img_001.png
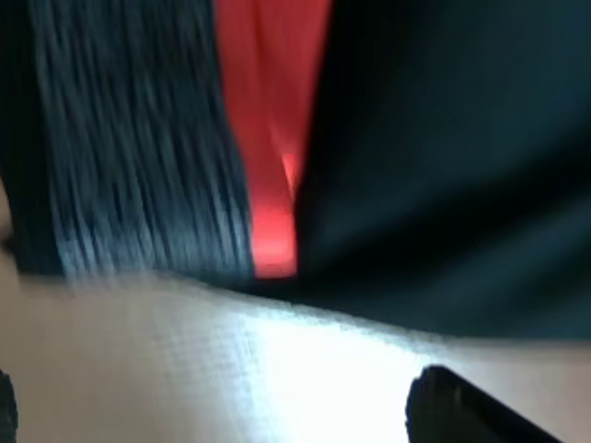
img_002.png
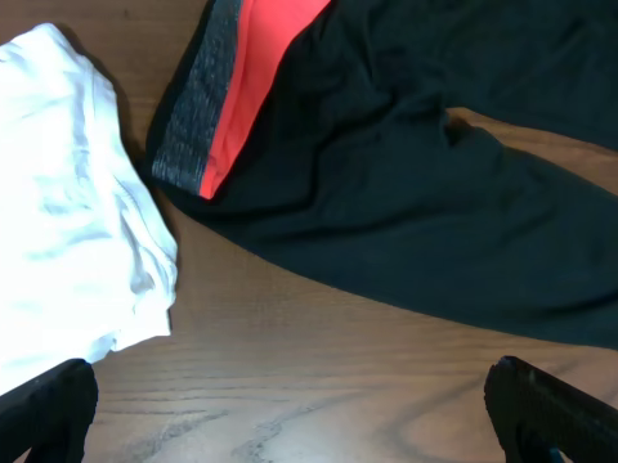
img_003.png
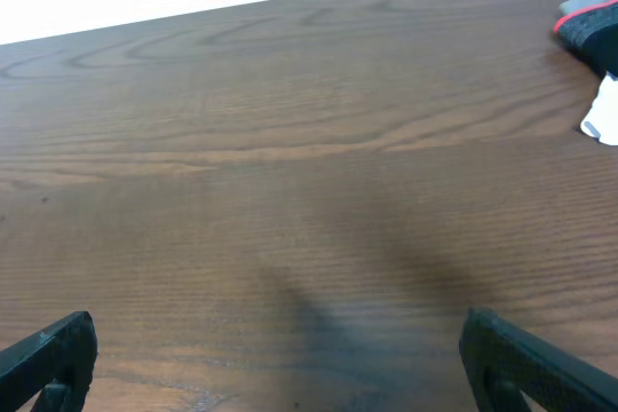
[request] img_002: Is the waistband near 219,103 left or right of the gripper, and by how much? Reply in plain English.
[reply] I'd say 5.9 cm left.
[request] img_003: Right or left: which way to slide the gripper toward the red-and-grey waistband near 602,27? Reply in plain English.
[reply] The answer is right.
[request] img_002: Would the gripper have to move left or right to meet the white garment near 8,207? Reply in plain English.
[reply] Going by the photo, left.
